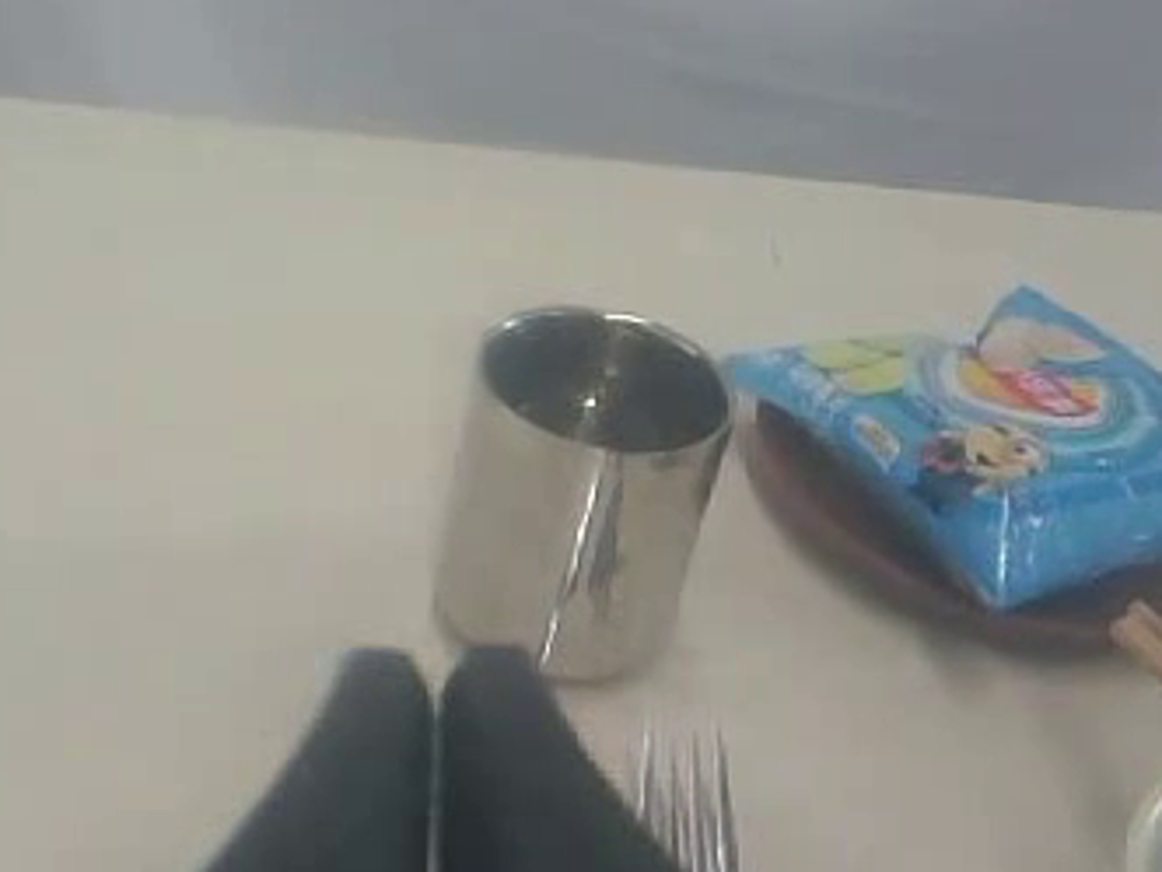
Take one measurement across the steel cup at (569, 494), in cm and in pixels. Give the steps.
Real size: about 6.6 cm
Edge pixels: (452, 469), (702, 523)
Size in the image = sqrt((702 - 452)^2 + (523 - 469)^2) = 256 px
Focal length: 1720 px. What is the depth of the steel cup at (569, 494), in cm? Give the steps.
Distance = focal length * real size / size in the image = 1720 * 6.6 / 256 = 44.3 cm
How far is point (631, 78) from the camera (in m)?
1.14
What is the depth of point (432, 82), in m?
1.12
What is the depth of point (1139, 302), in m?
0.72
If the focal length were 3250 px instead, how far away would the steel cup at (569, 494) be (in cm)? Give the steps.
Distance = focal length * real size / size in the image = 3250 * 6.6 / 256 = 83.8 cm
